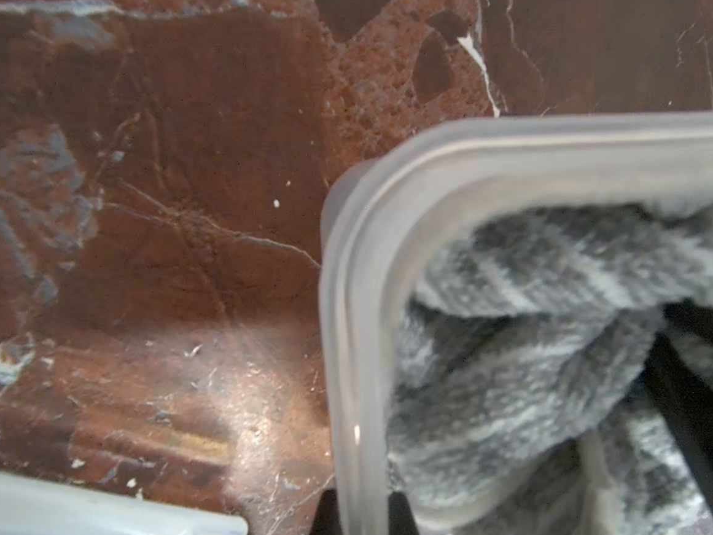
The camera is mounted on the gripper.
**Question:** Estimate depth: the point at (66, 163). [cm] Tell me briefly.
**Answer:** It's roughly 10.1 centimeters from the lens.

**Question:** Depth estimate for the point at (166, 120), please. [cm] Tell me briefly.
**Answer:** Close to 10.6 centimeters.

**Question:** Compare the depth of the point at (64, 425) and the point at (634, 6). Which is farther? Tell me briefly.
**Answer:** The point at (634, 6) is further.

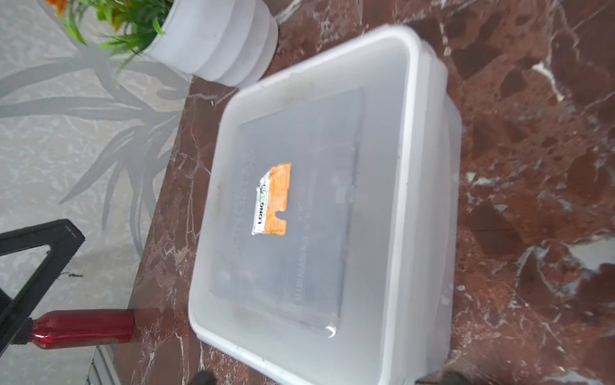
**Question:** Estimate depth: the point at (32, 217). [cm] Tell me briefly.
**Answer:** It's roughly 50.0 centimeters from the lens.

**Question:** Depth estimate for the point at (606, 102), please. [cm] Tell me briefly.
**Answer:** Close to 15.2 centimeters.

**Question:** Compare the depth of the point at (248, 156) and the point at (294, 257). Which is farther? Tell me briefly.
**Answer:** The point at (248, 156) is further.

